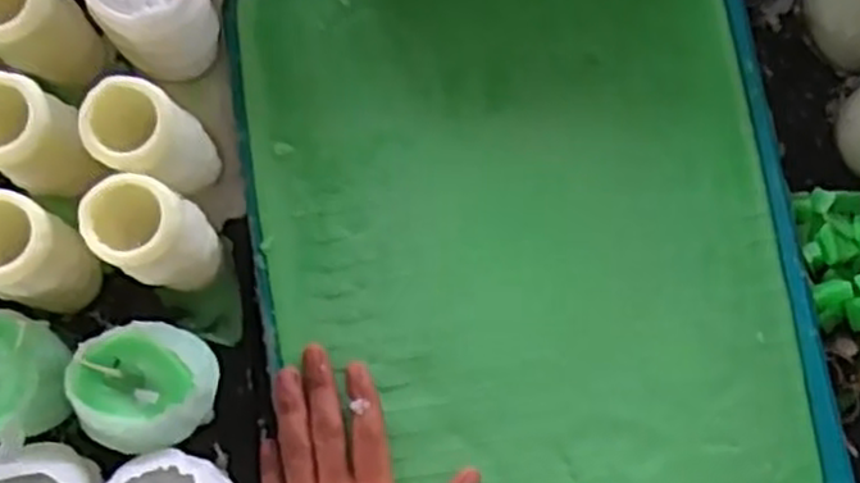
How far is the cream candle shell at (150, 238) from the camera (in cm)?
52.1
